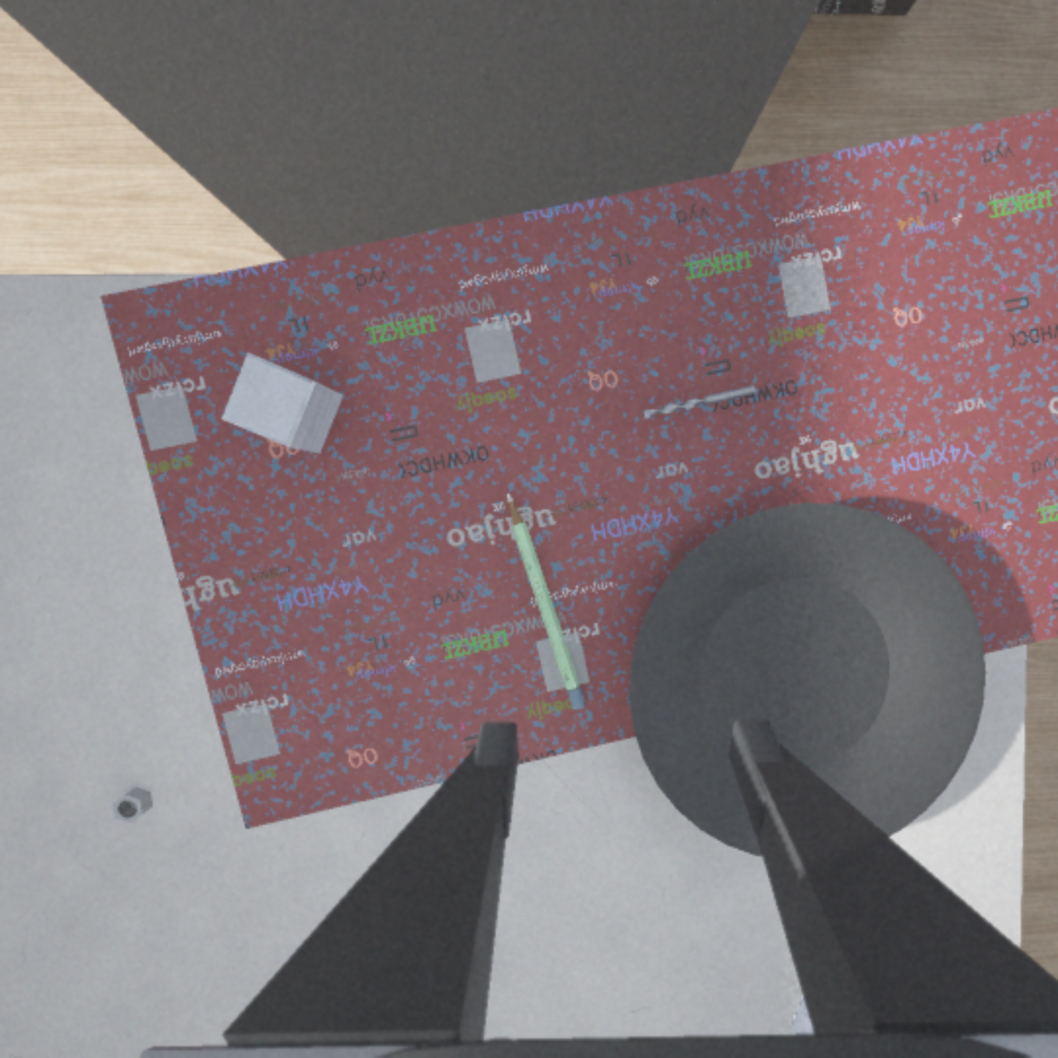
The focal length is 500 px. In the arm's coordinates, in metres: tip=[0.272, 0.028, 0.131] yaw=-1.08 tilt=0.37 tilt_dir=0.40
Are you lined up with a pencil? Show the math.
Pencil: pixel (547, 608)
Where the gripper would land: (585, 598)
Offset right in the image ≈ -0.019 m
Offset up in the image ≈ -0.004 m
Image right, in the arm's axes = (cos(yaw), sin(yaw)) = (cos(-1.08), sin(-1.08)) = (0.471, -0.882)
Image up, in the arm's axes = (-sin(yaw), cos(yaw)) = (0.882, 0.471)
Move = offset right × image right + offset up × image up = -0.019 × (0.471, -0.882) + (-0.004) × (0.882, 0.471) = (-0.012, 0.015) m
New position = tip + move = (0.272, 0.028) + (-0.012, 0.015) = (0.260, 0.043) m
Distance to move = √((-0.012)² + 0.015²) = 0.019 m
Lined up (within 0.02 m)? 0.019 < 0.02, so yes
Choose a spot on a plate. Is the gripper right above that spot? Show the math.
Plate: pixel (810, 663)
Where the gripper would land: (585, 598)
Offset right in the image ≈ 0.115 m
Offset up in the image ≈ -0.034 m
Image right, in the arm's axes = (cos(yaw), sin(yaw)) = (cos(-1.08), sin(-1.08)) = (0.471, -0.882)
Image up, in the arm's axes = (-sin(yaw), cos(yaw)) = (0.882, 0.471)
Move = offset right × image right + offset up × image up = 0.115 × (0.471, -0.882) + (-0.034) × (0.882, 0.471) = (0.024, -0.117) m
New position = tip + move = (0.272, 0.028) + (0.024, -0.117) = (0.296, -0.089) m
Distance to move = √(0.024² + (-0.117)²) = 0.119 m
Lined up (within 0.02 m)? 0.119 ≥ 0.02, so no
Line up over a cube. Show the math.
Cube: pixel (283, 404)
Where the gripper would land: (585, 598)
Offset right in the image ≈ -0.130 m
Offset up in the image ≈ 0.090 m
Image right, in the arm's axes = (cos(yaw), sin(yaw)) = (cos(-1.08), sin(-1.08)) = (0.471, -0.882)
Image up, in the arm's axes = (-sin(yaw), cos(yaw)) = (0.882, 0.471)
Move = offset right × image right + offset up × image up = -0.130 × (0.471, -0.882) + 0.090 × (0.882, 0.471) = (0.018, 0.157) m
New position = tip + move = (0.272, 0.028) + (0.018, 0.157) = (0.290, 0.185) m
Distance to move = √(0.018² + 0.157²) = 0.158 m
Lined up before moving (within 0.02 m)? 0.158 ≥ 0.02, so no
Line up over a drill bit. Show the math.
Drill bit: pixel (706, 400)
Where the gripper would land: (585, 598)
Offset right in the image ≈ 0.059 m
Offset up in the image ≈ 0.099 m
Image right, in the arm's axes = (cos(yaw), sin(yaw)) = (cos(-1.08), sin(-1.08)) = (0.471, -0.882)
Image up, in the arm's axes = (-sin(yaw), cos(yaw)) = (0.882, 0.471)
Move = offset right × image right + offset up × image up = 0.059 × (0.471, -0.882) + 0.099 × (0.882, 0.471) = (0.115, -0.005) m
New position = tip + move = (0.272, 0.028) + (0.115, -0.005) = (0.387, 0.023) m
Distance to move = √(0.115² + (-0.005)²) = 0.115 m
Lined up before moving (within 0.02 m)? 0.115 ≥ 0.02, so no
